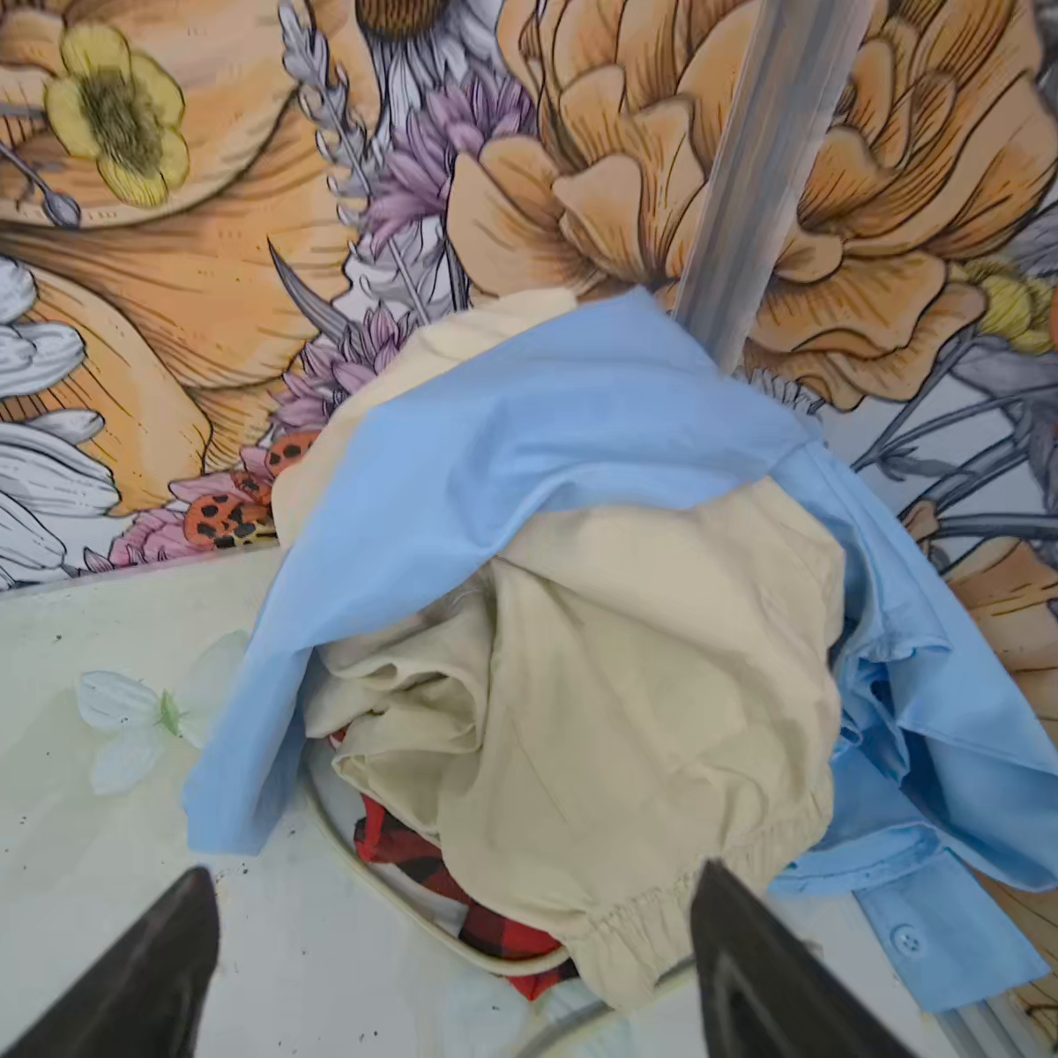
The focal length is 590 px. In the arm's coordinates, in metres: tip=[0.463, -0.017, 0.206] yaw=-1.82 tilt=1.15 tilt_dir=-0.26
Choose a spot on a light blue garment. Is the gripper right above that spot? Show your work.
Light blue garment: pixel (539, 439)
Spot straight below the gripper: (438, 1005)
Gap right in the image: about 0.031 m
Gap up in the image: about 0.136 m
Image right, in the arm's axes = (cos(yaw), sin(yaw)) = (cos(-1.82), sin(-1.82)) = (-0.247, -0.969)
Image up, in the arm's axes = (-sin(yaw), cos(yaw)) = (0.969, -0.247)
Move = gap right * image right + gap up * image up = 0.031 * (-0.247, -0.969) + 0.136 * (0.969, -0.247) = (0.124, -0.064) m
Goal = tip + move = (0.463, -0.017) + (0.124, -0.064) = (0.587, -0.081) m
Distance to move = sqrt(0.124^2 + (-0.064)^2) = 0.140 m
Lined up (within 0.02 m)? 0.140 >= 0.02, so no
